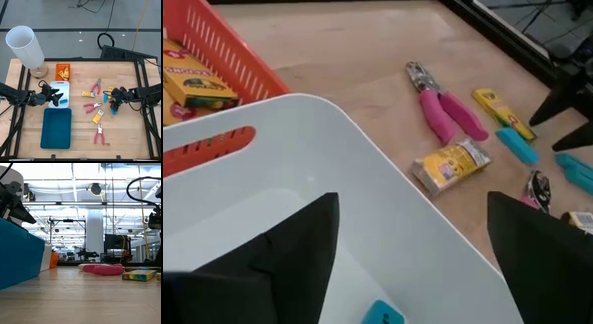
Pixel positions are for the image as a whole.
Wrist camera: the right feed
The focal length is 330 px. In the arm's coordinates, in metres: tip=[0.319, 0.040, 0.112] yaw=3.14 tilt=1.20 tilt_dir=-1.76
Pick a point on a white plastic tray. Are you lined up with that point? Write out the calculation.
White plastic tray: at (258, 212)
Spot straight below the gripper: (308, 317)
Gap right in the image: about -0.044 m
Gap up in the image: about 0.058 m
Image right, in the arm's axes = (cos(yaw), sin(yaw)) = (cos(3.14), sin(3.14)) = (-1.000, 0.002)
Image up, in the arm's axes = (-sin(yaw), cos(yaw)) = (-0.002, -1.000)
Move = gap right * image right + gap up * image up = -0.044 * (-1.000, 0.002) + 0.058 * (-0.002, -1.000) = (0.044, -0.058) m
New position = tip + move = (0.319, 0.040) + (0.044, -0.058) = (0.363, -0.018) m
Length of the move = sqrt(0.044^2 + (-0.058)^2) = 0.073 m
Lined up (within 0.02 m)? 0.073 >= 0.02, so no
